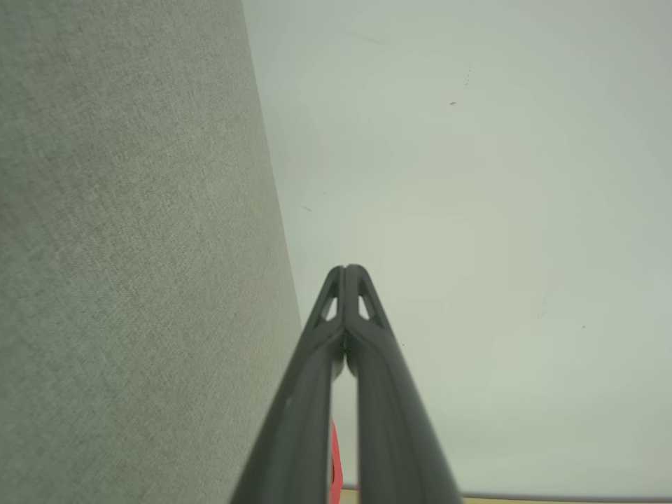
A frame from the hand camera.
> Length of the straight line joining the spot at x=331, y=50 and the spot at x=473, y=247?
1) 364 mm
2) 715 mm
1) 364 mm
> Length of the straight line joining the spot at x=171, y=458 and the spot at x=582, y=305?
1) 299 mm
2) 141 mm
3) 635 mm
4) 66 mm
3) 635 mm
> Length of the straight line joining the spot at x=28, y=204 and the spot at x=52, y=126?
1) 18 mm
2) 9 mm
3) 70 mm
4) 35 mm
4) 35 mm
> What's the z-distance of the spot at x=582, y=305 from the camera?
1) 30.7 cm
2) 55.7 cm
2) 55.7 cm
